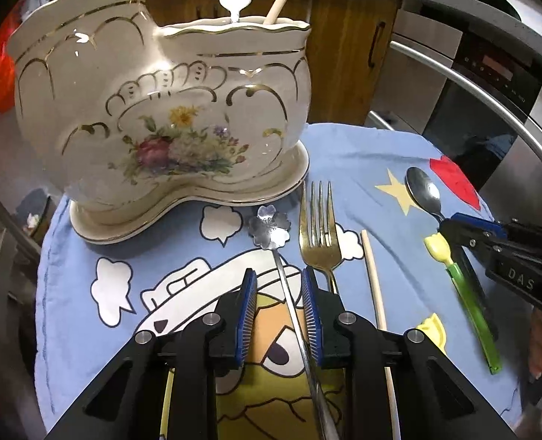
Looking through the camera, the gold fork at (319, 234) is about 15 centimeters away.
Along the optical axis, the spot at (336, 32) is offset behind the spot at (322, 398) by 46 centimeters.
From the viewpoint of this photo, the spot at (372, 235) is 15 centimeters away.
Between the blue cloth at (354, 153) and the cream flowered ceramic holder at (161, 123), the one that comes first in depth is the cream flowered ceramic holder.
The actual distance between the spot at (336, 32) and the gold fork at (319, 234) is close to 78 centimeters.
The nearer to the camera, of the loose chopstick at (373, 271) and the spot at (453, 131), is the loose chopstick at (373, 271).
